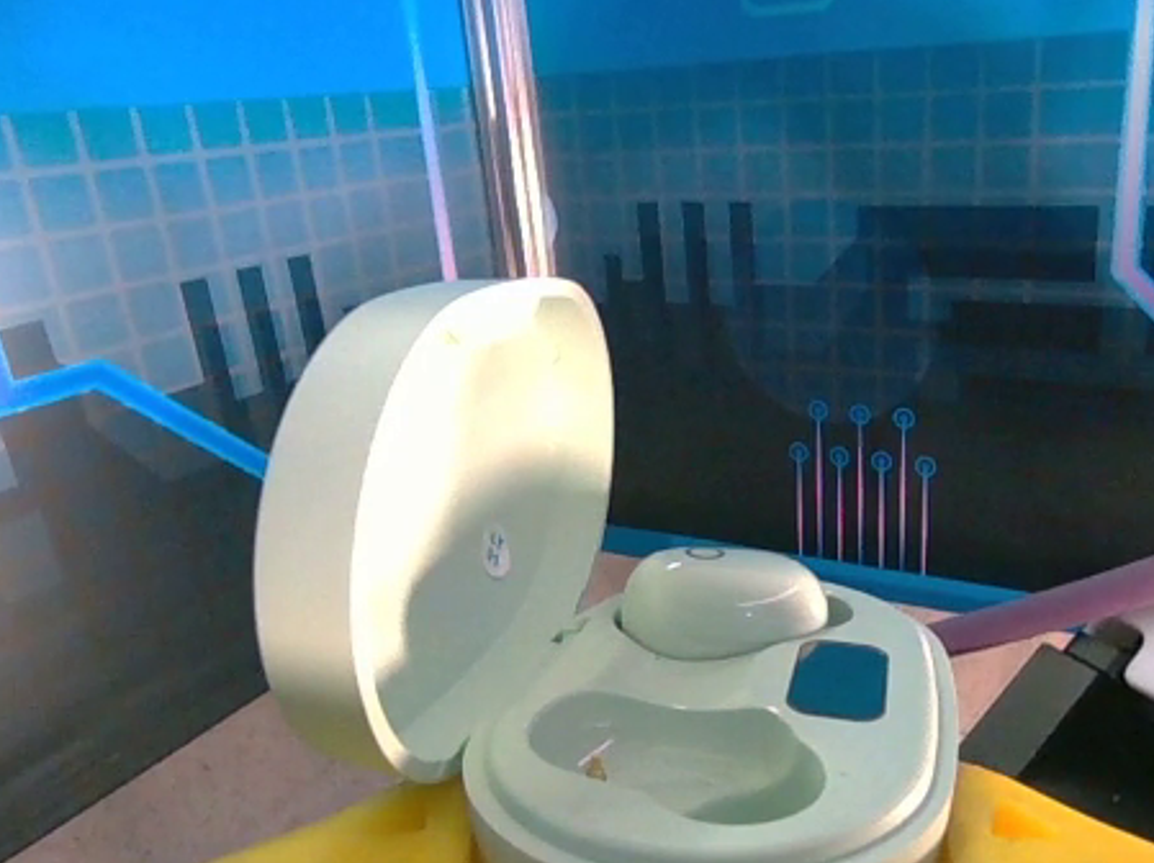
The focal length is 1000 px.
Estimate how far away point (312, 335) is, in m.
0.731
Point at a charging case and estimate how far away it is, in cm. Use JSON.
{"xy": [710, 833], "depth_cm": 7.2}
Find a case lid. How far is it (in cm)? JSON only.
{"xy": [435, 486], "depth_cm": 10.0}
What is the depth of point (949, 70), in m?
0.695
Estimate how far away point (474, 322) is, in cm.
9.6
